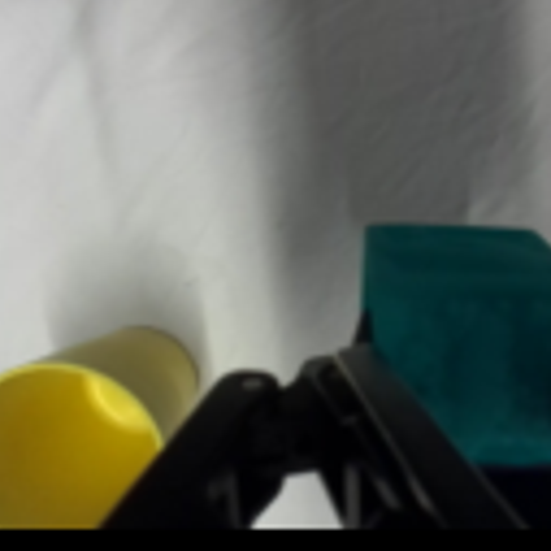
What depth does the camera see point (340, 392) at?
It's 10.3 cm away.
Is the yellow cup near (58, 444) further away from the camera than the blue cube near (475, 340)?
Yes.
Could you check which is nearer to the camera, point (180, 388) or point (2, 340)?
Point (180, 388) is the nearer one.
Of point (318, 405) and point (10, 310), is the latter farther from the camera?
Yes.
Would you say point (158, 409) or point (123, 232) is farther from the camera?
point (123, 232)
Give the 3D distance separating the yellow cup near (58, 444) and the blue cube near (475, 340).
Roughly 21.0 cm.
